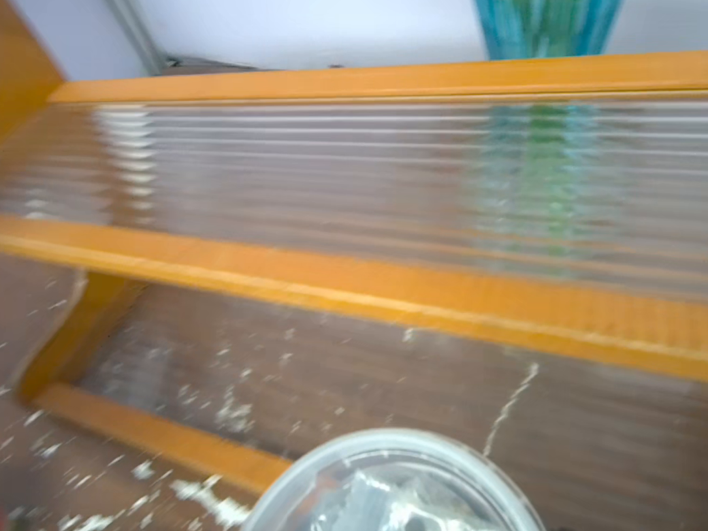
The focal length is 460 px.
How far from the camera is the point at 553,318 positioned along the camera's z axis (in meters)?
0.129

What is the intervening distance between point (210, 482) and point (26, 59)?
11.82 inches

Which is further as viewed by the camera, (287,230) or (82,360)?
(82,360)

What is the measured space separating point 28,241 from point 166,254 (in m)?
0.086

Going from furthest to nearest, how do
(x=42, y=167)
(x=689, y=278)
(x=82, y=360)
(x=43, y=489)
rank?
1. (x=82, y=360)
2. (x=43, y=489)
3. (x=42, y=167)
4. (x=689, y=278)

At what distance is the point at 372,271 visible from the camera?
16.1 centimetres

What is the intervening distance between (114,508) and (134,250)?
196 millimetres

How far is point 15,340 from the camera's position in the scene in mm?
440

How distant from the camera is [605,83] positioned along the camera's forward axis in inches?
7.89

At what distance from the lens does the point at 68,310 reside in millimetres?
376

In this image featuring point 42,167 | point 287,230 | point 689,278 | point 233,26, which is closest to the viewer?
point 689,278

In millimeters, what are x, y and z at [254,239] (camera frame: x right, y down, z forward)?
(-42, -10, 201)

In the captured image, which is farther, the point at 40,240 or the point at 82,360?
the point at 82,360

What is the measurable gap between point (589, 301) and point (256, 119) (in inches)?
7.74

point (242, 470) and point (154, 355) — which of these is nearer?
point (242, 470)

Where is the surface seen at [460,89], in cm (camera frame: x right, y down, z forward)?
(5.1, -7.6, 22.1)

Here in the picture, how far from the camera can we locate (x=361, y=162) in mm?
214

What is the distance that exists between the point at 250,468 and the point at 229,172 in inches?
6.30

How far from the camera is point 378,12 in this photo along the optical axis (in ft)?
1.873

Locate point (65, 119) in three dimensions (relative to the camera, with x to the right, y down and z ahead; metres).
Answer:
(-0.199, -0.093, 0.337)

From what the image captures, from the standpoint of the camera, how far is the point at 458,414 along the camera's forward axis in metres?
0.277

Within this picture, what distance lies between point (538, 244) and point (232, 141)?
170mm

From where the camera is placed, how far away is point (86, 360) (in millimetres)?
388
